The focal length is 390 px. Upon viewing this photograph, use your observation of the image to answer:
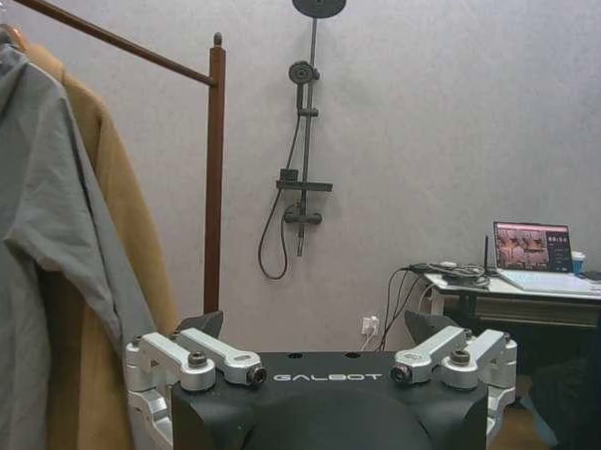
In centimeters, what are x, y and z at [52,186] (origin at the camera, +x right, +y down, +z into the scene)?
(-33.0, -5.1, 51.5)

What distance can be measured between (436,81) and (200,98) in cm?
119.5

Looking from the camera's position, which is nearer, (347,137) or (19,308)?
(19,308)

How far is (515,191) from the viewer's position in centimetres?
200.1

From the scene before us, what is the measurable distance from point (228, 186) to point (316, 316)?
828mm

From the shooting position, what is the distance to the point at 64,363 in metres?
0.602

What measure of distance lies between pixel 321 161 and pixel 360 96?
1.254 feet

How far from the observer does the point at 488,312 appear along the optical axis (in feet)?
5.151

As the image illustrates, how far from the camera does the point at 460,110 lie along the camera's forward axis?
1.978 meters

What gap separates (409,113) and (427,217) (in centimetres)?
53.3

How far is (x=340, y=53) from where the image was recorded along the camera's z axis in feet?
6.495

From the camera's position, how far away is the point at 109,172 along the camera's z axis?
58.9 centimetres

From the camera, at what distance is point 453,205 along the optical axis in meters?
2.020

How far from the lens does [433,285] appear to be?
1.623 m

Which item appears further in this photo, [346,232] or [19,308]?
[346,232]

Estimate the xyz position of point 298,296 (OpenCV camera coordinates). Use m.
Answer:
(-0.011, 0.378, 2.092)

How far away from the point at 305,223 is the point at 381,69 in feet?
2.840

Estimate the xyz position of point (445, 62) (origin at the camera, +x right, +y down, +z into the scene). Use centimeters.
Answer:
(71.9, -81.1, 196.2)

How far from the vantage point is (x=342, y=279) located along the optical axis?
2.075 metres

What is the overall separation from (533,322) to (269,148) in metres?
1.412
